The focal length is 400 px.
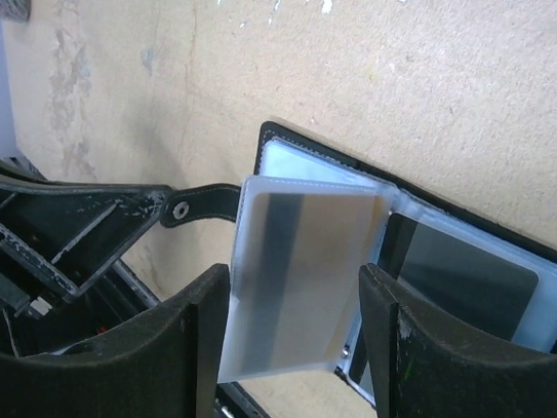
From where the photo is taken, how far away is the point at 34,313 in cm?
21.8

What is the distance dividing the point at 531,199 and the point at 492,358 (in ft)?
0.27

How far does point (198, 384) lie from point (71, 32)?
13.82 inches

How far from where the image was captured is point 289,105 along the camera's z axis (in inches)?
7.48

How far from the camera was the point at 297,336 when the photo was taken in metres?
0.16

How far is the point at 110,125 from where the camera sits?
1.091ft

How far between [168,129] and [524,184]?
0.21m

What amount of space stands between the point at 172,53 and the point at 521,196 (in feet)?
0.69

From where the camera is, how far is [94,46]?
324mm

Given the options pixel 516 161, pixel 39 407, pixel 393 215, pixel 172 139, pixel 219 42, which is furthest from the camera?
pixel 172 139

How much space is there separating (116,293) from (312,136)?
11.01 inches

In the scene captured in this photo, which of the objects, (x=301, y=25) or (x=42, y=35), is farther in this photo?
(x=42, y=35)

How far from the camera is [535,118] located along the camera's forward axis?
119 mm

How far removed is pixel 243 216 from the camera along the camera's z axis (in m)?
0.14

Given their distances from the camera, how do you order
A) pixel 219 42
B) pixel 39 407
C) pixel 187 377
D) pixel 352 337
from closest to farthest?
pixel 39 407 < pixel 187 377 < pixel 352 337 < pixel 219 42

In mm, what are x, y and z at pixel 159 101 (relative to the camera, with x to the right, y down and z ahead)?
(-78, -70, 272)

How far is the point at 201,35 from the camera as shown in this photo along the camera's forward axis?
22.8 cm

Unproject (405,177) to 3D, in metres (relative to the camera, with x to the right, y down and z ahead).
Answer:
(0.049, -0.012, 0.154)

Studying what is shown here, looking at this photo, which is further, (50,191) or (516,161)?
(50,191)

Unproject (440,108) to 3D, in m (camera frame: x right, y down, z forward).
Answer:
(0.057, -0.035, 0.139)

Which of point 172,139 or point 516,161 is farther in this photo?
point 172,139

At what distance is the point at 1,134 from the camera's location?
1.805ft

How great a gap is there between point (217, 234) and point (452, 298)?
15.2cm
